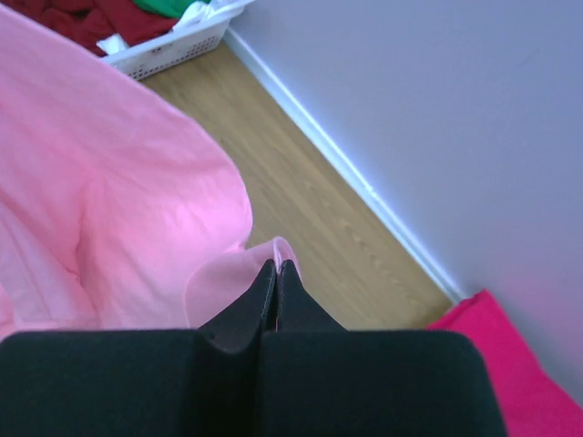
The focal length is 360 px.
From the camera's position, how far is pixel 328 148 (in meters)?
0.669

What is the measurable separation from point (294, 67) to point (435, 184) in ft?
1.068

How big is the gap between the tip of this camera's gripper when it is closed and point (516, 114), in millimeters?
377

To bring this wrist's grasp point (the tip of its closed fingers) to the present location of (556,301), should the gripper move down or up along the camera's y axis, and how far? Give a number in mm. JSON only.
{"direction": "down", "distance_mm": 92}

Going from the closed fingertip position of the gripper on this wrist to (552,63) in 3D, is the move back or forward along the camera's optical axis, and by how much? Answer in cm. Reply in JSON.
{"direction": "forward", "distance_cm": 19.3}

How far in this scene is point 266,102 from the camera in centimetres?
67.7

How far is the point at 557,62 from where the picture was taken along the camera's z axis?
0.339 meters

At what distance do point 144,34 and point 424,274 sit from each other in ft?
1.968

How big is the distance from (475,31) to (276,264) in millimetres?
381

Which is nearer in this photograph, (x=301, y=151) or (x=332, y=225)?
(x=332, y=225)

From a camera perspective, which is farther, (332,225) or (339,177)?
(339,177)

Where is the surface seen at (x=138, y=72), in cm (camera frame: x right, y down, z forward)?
(-26.0, -24.8, 59.5)

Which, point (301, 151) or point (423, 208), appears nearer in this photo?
point (423, 208)

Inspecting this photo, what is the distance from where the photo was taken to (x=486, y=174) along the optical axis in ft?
1.515

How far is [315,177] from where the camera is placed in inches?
25.09

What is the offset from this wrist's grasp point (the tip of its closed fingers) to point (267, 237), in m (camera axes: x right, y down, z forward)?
(-0.036, 0.007, 0.422)

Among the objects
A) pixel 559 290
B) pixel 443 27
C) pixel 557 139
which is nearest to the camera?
pixel 557 139

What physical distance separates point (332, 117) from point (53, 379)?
64.4 cm

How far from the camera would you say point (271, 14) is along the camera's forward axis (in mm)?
617

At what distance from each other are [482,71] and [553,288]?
0.994 feet

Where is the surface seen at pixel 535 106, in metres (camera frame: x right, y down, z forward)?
(0.255, -0.121, 0.374)

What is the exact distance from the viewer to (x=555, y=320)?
0.500 meters

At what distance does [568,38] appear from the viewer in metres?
0.322

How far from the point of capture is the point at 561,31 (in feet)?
1.063

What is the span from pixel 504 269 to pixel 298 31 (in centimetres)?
49.4

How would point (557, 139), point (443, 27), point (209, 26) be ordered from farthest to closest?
point (209, 26)
point (443, 27)
point (557, 139)

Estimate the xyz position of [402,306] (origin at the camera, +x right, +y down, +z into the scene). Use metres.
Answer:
(0.176, 0.140, 0.581)
